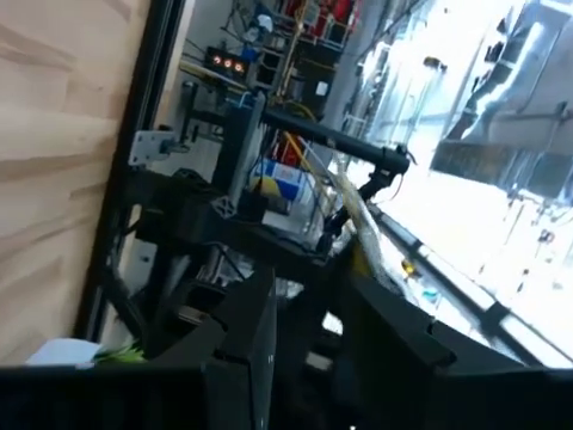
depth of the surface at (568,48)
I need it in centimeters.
About 320.6 cm

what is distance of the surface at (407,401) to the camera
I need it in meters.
About 0.067 m

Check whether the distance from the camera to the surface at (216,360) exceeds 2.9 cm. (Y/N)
Y

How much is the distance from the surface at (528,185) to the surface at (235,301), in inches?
About 138.2 in

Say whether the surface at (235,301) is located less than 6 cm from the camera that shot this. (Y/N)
N

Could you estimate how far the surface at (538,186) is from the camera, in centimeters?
About 293.5 cm

